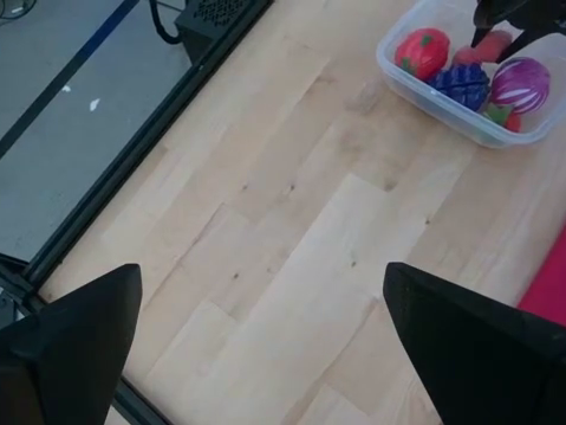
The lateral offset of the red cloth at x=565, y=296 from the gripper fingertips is 11 inches to the right.
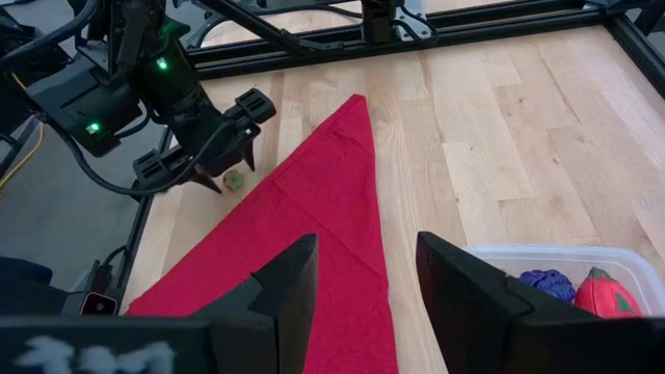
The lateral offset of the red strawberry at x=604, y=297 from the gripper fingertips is 9 inches to the right.
